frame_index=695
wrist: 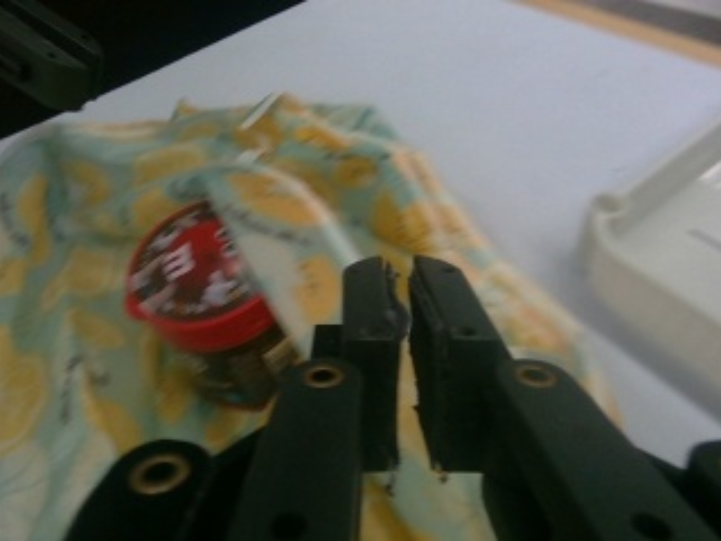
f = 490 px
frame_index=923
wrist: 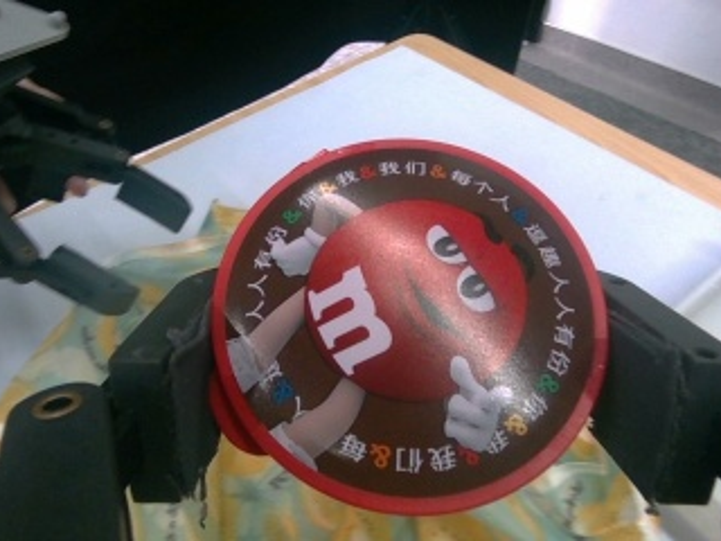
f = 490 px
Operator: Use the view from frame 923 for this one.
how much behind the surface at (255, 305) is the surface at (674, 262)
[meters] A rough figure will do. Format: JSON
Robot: {"estimate_m": 0.26}
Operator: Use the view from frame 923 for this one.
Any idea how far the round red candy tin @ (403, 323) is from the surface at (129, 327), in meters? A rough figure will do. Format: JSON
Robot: {"estimate_m": 0.25}
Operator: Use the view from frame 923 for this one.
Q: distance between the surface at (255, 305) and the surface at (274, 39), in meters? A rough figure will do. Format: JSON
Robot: {"estimate_m": 1.23}
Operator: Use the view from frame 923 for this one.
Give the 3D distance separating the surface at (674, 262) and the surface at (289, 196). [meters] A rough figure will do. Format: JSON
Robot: {"estimate_m": 0.34}
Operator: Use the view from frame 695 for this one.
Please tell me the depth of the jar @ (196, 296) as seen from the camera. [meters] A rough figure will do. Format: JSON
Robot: {"estimate_m": 0.17}
